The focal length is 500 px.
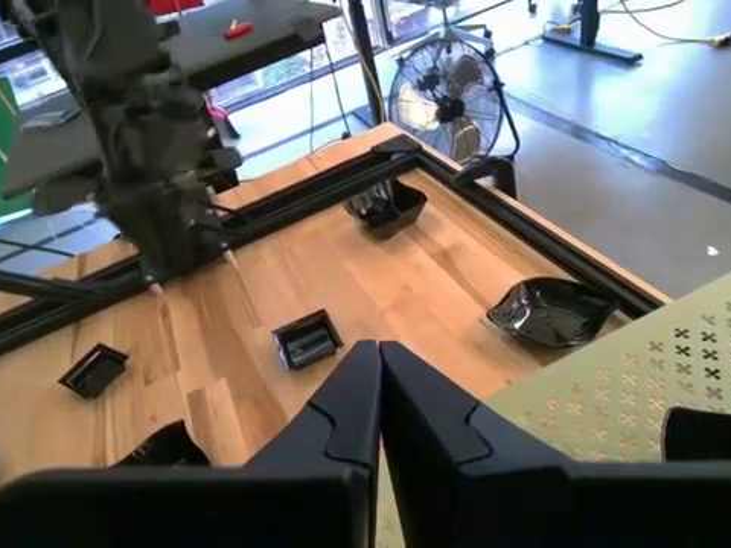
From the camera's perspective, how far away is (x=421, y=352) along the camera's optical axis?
481 millimetres

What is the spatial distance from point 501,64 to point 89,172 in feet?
9.822

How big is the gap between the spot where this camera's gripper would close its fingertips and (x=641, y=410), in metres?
0.177

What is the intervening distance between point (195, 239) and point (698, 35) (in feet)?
10.919

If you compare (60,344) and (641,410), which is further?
(60,344)

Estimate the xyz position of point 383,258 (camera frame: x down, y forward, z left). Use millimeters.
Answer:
(-19, 605, -20)

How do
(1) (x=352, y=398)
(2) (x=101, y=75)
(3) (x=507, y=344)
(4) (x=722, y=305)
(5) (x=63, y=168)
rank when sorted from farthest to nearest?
(5) (x=63, y=168) → (3) (x=507, y=344) → (2) (x=101, y=75) → (4) (x=722, y=305) → (1) (x=352, y=398)

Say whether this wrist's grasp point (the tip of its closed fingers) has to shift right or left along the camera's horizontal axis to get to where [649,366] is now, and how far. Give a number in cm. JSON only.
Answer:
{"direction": "right", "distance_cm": 13.4}

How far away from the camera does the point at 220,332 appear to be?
0.567 metres

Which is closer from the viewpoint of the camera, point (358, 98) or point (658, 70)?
point (658, 70)

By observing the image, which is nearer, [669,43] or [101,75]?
[101,75]

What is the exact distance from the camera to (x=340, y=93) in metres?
3.371

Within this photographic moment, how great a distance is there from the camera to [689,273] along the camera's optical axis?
1615mm

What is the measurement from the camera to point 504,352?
0.460 metres

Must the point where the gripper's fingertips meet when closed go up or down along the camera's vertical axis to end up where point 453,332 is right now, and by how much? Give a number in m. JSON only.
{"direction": "down", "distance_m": 0.039}

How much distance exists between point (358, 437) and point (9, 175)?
3.963 ft

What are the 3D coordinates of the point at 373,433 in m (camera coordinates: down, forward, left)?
(0.021, 0.066, -0.001)

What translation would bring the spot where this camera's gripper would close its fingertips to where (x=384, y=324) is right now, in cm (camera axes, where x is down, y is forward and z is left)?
(3.5, 41.0, -1.5)

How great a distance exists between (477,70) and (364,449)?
2360 mm

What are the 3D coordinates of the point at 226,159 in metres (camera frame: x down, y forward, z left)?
(-0.113, 0.478, 0.137)

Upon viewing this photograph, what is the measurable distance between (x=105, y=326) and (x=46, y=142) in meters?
0.725

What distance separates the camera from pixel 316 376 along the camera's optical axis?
1.598ft

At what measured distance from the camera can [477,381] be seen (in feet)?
1.454

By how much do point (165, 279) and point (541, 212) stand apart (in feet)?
5.540

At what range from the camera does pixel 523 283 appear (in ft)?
1.590

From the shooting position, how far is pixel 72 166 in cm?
94.7

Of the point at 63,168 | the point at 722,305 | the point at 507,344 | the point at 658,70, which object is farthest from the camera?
the point at 658,70
